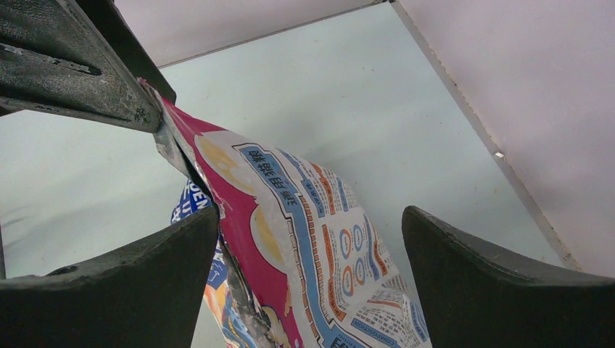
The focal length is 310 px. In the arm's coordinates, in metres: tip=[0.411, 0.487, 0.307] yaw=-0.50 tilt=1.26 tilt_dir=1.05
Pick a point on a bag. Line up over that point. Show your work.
Bag: pixel (319, 239)
Spot straight below the gripper: (304, 234)
Offset right in the picture ≈ 0.011 m
Offset up in the picture ≈ 0.000 m
Picture right, in the arm's axes = (cos(yaw), sin(yaw)) = (cos(-0.50), sin(-0.50)) = (0.878, -0.479)
Picture up, in the arm's axes = (-sin(yaw), cos(yaw)) = (0.479, 0.878)
Move = offset right · picture right + offset up · picture up = 0.011 · (0.878, -0.479) + 0.000 · (0.479, 0.878) = (0.010, -0.005) m
Target = tip + move = (0.411, 0.487) + (0.010, -0.005) = (0.421, 0.482) m
Distance to move = √(0.010² + (-0.005)²) = 0.011 m
Lined up before moving (within 0.02 m)? 0.011 < 0.02, so yes
